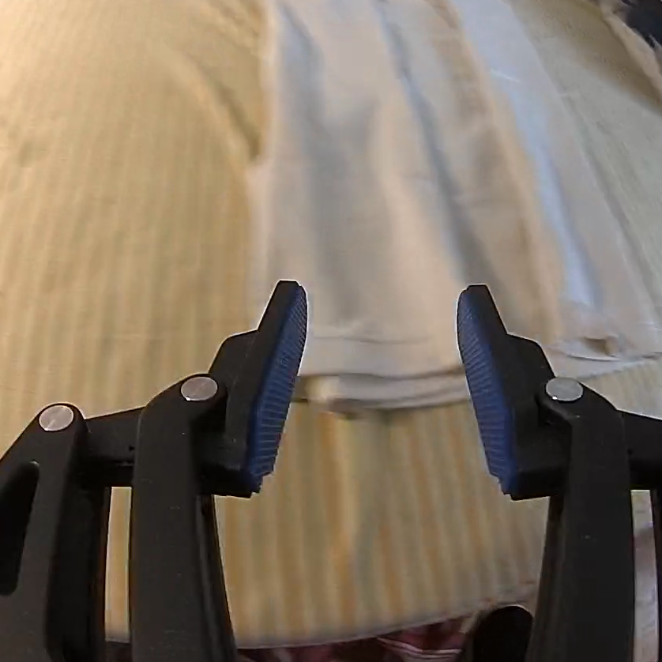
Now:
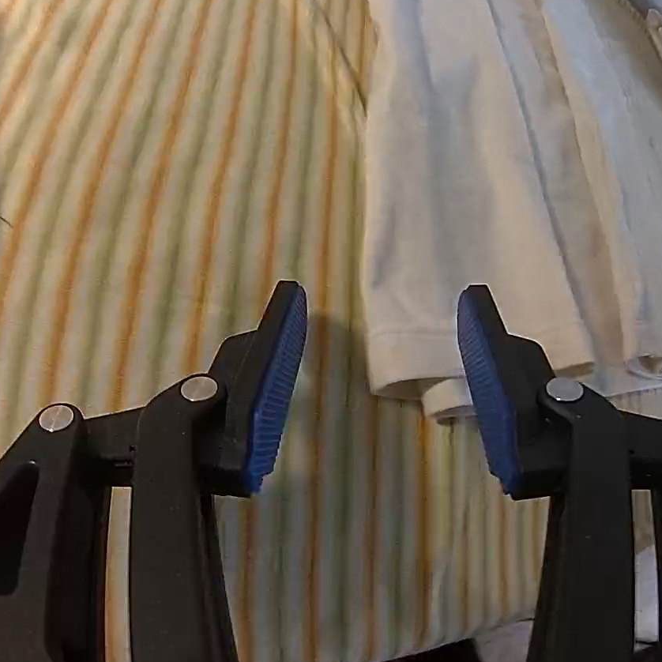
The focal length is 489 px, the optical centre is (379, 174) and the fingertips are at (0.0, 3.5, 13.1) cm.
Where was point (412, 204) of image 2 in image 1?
[296, 237]
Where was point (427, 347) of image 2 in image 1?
[309, 353]
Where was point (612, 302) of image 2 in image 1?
[539, 292]
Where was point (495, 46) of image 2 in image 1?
[393, 79]
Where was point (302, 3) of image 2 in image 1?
[206, 89]
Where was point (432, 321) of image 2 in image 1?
[322, 330]
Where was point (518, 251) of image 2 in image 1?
[416, 262]
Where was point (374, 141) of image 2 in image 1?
[260, 191]
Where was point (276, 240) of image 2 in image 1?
[188, 283]
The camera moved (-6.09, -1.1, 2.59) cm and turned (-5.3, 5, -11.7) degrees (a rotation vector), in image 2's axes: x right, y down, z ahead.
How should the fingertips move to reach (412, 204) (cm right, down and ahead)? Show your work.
Match in image 1: (296, 237)
Lens distortion: small
Without the rotation = (296, 237) rotated by (5.3, -5, 11.7) degrees = (246, 170)
Disparity in x = 246 − 412 = -166 px
Pixels from centre = 246 − 379 = -133 px
Depth = (focal length × move right − pixels from centre × move ahead) ÷ disparity = (489 × (-6.09) − (-133) × 2.59) ÷ (-166) = (-2978.01 − (-344.47)) ÷ (-166) = -2633.54 ÷ (-166) = 15.9 cm
Right of the camera = (x − centre x) × depth ÷ focal length = (412 − 379) × 15.9 ÷ 489 = 1.1 cm
Down from the camera = (y − centre y) × depth ÷ focal length = (204 − 174) × 15.9 ÷ 489 = 1.0 cm
Offset = (right, down, depth) − fingertips = (1.1, 1.0, 15.9) − (0.0, 3.5, 13.1) = (1.1, -2.5, 2.8) cm
Is that point where the fingertips would close? no
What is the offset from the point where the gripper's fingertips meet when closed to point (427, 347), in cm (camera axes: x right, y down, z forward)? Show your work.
Match in image 1: (309, 353)
Lens distortion: small
Without the rotation = (309, 353) rotated by (5.3, -5, 11.7) degrees = (237, 285)
Disparity in x = 237 − 427 = -190 px
Pixels from centre = 237 − 379 = -142 px
Depth = (focal length × move right − pixels from centre × move ahead) ÷ disparity = (489 × (-6.09) − (-142) × 2.59) ÷ (-190) = (-2978.01 − (-367.78)) ÷ (-190) = -2610.23 ÷ (-190) = 13.7 cm
Right of the camera ≈ 1.4 cm
Down from the camera ≈ 5.1 cm
Offset = (right, down, depth) − fingertips = (1.4, 5.1, 13.7) − (0.0, 3.5, 13.1) = (1.4, 1.6, 0.6) cm
Is that point where the fingertips would close? maybe
